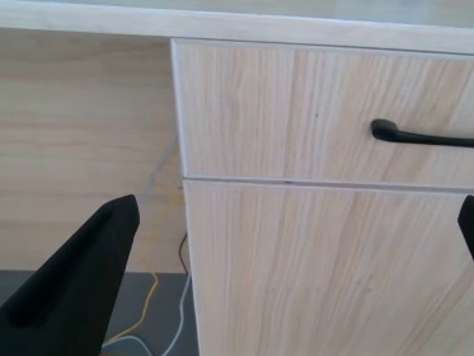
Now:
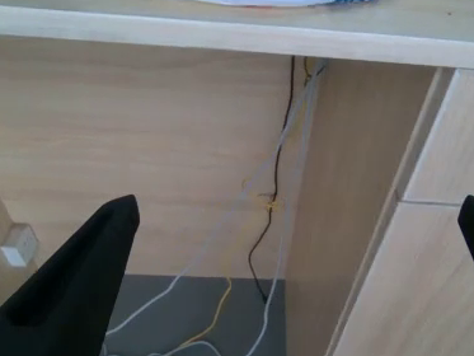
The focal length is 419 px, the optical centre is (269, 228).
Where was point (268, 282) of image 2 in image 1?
hidden
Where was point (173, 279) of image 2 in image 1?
hidden
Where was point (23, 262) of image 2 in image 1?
out of view
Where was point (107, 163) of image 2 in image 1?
[21, 158]
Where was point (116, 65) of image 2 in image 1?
[10, 59]
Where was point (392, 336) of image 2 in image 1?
[248, 328]
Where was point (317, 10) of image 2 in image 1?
out of view
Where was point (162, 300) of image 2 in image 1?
hidden
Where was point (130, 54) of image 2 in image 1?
[22, 48]
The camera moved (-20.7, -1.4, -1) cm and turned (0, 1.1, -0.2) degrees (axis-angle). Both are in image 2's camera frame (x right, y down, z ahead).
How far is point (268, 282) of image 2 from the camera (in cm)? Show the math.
In image 1: hidden, so can't triangulate
Estimated depth ≈ 120.7 cm
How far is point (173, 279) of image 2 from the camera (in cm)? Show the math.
In image 1: hidden, so can't triangulate
Estimated depth ≈ 119.1 cm
